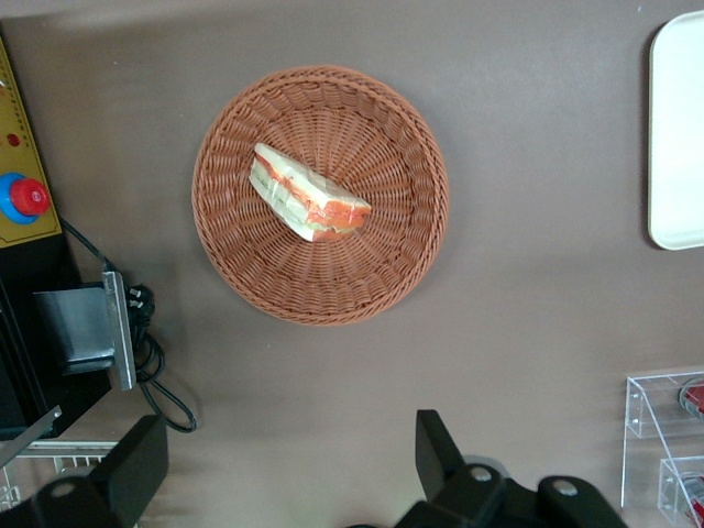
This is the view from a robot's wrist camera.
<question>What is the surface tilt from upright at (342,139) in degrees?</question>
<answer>87</answer>
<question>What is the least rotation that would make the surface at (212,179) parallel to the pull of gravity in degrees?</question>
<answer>29</answer>
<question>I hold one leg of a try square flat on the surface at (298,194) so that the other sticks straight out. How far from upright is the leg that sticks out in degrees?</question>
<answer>41</answer>
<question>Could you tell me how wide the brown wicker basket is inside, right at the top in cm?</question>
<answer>27.6</answer>
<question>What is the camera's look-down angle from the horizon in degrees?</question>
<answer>75</answer>
